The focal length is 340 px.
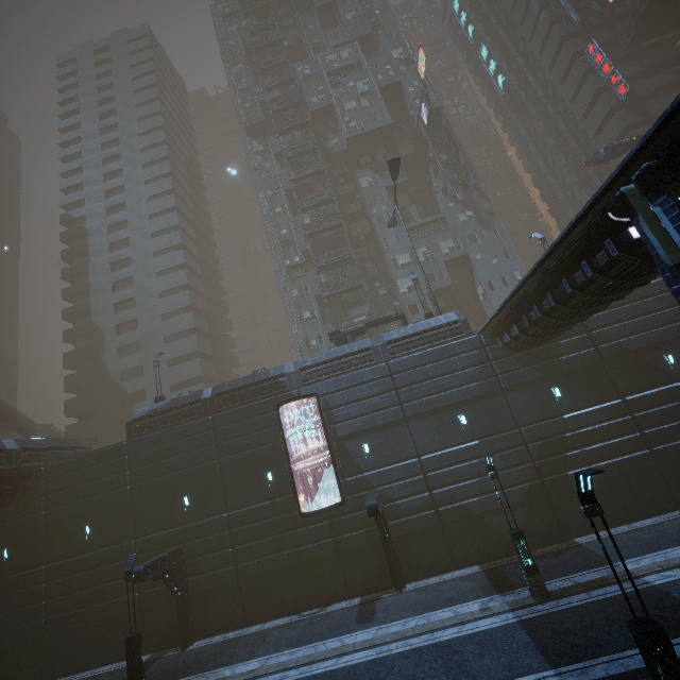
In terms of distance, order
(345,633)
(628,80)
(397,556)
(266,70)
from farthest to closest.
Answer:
(266,70)
(628,80)
(397,556)
(345,633)

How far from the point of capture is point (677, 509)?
17.8 metres

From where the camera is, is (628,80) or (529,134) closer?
(628,80)

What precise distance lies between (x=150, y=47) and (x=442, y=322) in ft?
227

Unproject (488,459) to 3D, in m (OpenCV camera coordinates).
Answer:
(6.50, 5.24, 14.91)

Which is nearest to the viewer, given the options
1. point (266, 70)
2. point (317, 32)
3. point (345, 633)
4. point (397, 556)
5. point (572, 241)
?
point (572, 241)

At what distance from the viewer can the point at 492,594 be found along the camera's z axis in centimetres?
1487

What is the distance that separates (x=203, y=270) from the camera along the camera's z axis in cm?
4816

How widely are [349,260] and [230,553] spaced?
2832 cm

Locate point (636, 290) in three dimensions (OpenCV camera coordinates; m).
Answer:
(18.18, -3.02, 20.81)

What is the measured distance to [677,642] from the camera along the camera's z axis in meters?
9.62

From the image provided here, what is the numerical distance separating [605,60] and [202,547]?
6279 centimetres

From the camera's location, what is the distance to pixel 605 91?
39781 mm

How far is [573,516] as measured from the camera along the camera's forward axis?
18.2 metres

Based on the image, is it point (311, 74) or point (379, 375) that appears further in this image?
point (311, 74)

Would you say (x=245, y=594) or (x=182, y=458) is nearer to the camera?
(x=245, y=594)

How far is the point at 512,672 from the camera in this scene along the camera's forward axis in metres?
10.3

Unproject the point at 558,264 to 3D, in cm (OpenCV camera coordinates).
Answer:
(812, -283, 1265)

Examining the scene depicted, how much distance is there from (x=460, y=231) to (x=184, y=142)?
48695mm

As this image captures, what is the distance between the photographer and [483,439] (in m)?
19.7

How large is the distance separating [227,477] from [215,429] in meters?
3.15

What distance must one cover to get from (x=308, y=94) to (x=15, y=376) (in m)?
79.2

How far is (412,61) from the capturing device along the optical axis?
43.2 meters
